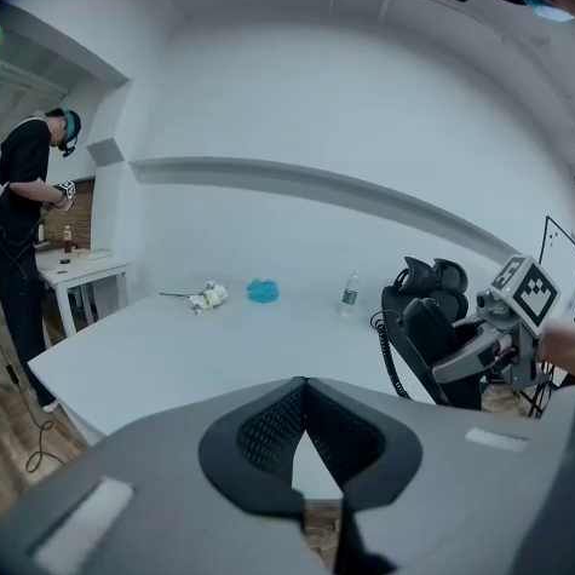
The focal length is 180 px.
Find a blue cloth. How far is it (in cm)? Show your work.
Position in the image: (258, 291)
Edge pixels: (247, 291), (277, 291)
Apparent size = 277 - 247 = 30 px
Physical size ≈ 14.9 cm
Distance from the camera = focal length × physical size / apparent size = 180 × 14.9 / 30 = 89.4 cm
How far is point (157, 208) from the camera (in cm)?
106.1
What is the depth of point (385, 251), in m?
1.17
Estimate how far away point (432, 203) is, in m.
0.96
